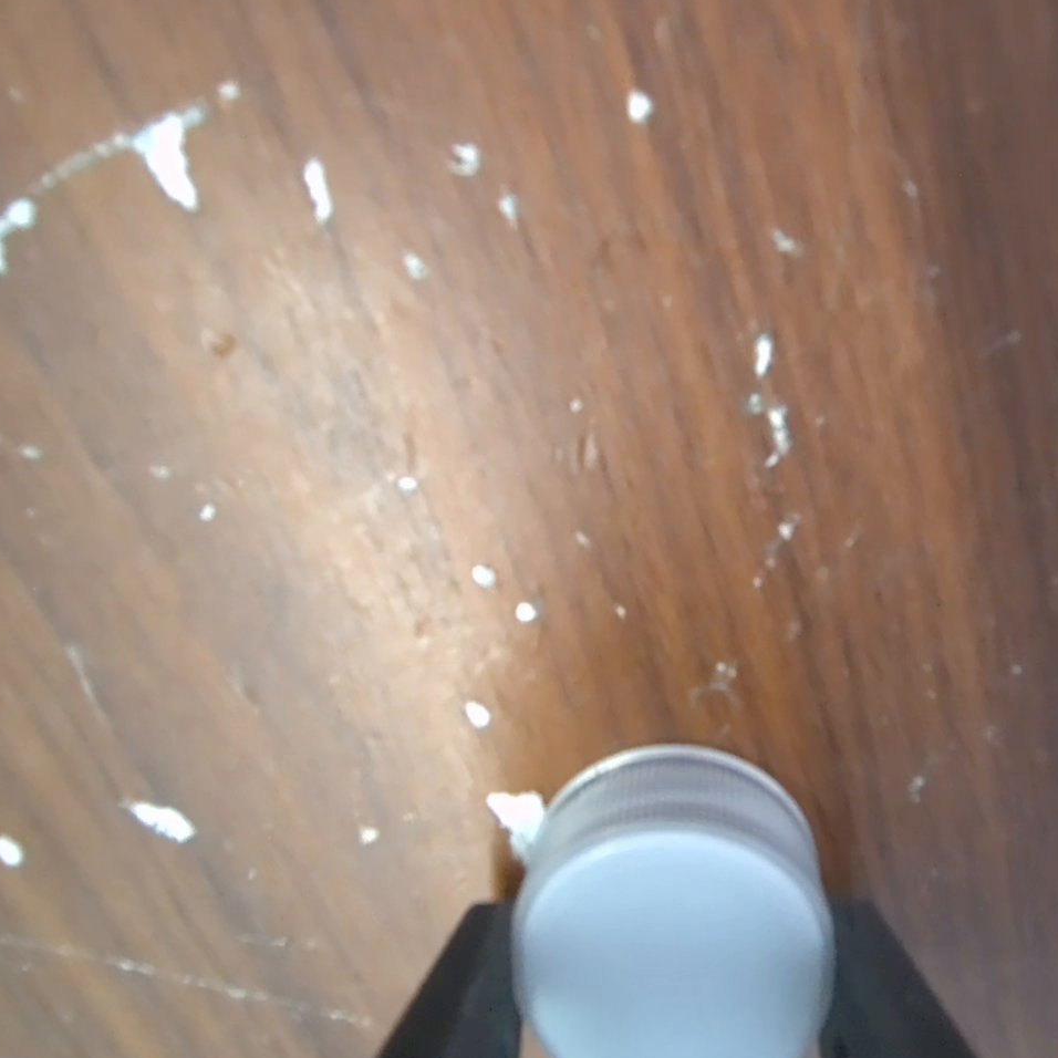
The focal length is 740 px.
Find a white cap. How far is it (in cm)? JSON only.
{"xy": [672, 914], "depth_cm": 7.7}
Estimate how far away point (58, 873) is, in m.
0.099
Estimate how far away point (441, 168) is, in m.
0.076
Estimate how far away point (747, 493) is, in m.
0.084
